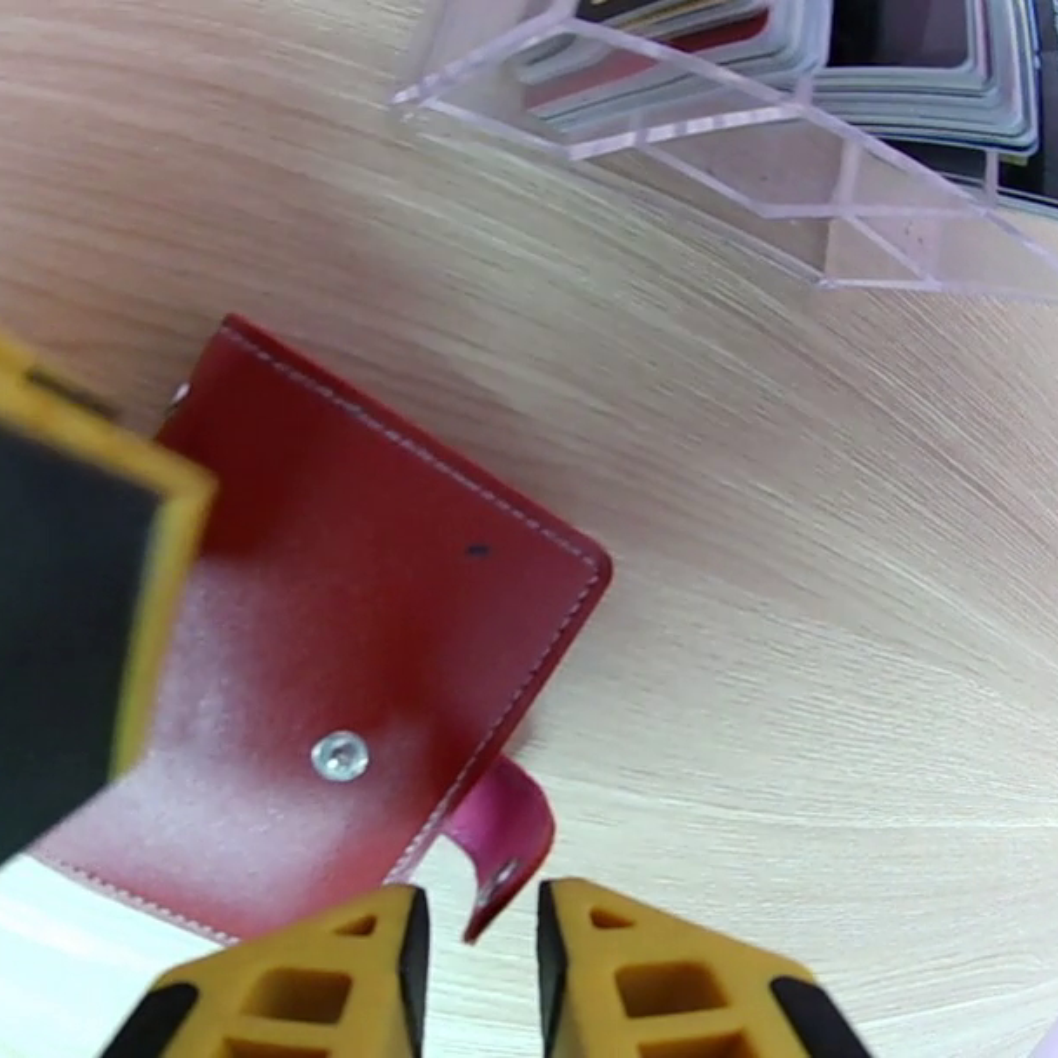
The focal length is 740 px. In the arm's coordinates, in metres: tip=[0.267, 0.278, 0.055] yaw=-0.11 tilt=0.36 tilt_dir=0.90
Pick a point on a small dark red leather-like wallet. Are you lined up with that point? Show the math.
Small dark red leather-like wallet: pixel (380, 611)
Where the gripper would land: (451, 796)
Error right in the image ≈ -0.011 m
Error up in the image ≈ 0.035 m
Image right, in the arm's axes = (cos(yaw), sin(yaw)) = (cos(-0.11), sin(-0.11)) = (0.994, -0.110)
Image up, in the arm's axes = (-sin(yaw), cos(yaw)) = (0.110, 0.994)
Move = error right × image right + error up × image up = -0.011 × (0.994, -0.110) + 0.035 × (0.110, 0.994) = (-0.007, 0.036) m
New position = tip + move = (0.267, 0.278) + (-0.007, 0.036) = (0.260, 0.314) m
Distance to move = √((-0.007)² + 0.036²) = 0.037 m
Lined up (within 0.02 m)? 0.037 ≥ 0.02, so no
